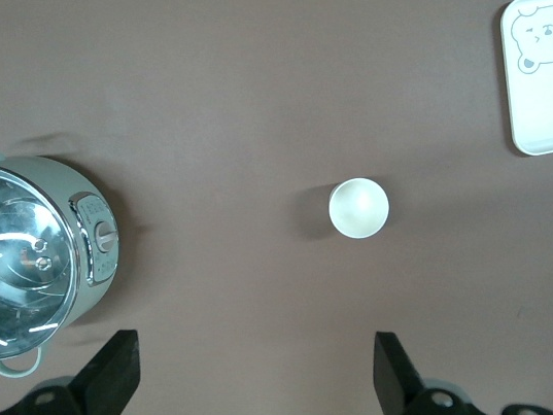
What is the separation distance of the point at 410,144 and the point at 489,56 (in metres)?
0.167

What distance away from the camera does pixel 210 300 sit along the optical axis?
618 mm

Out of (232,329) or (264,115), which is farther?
(232,329)

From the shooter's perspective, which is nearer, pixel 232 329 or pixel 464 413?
pixel 464 413

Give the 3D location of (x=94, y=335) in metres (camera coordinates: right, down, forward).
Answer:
(-0.286, 0.200, 0.629)

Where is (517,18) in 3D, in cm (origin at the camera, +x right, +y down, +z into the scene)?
(33.9, -26.7, 54.9)

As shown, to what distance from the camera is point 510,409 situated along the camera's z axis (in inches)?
3.93

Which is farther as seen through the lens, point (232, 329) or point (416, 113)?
point (232, 329)

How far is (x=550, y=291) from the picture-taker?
609mm

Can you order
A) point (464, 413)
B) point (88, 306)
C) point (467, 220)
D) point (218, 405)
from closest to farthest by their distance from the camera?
point (464, 413), point (88, 306), point (467, 220), point (218, 405)

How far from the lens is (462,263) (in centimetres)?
60.5

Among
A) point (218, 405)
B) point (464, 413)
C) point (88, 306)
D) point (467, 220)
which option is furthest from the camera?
point (218, 405)

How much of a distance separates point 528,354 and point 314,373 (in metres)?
0.340

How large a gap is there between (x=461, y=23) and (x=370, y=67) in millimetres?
143

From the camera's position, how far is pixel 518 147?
1.868 ft

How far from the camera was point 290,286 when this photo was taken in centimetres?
61.3

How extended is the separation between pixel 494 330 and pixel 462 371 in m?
0.083

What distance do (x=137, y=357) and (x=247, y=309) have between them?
468 mm

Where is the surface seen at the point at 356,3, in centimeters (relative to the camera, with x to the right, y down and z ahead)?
(11.3, -28.7, 55.3)

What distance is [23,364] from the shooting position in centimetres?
63.2

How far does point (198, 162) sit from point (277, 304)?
247mm

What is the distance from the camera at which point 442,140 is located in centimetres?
57.9

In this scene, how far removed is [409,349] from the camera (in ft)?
2.051
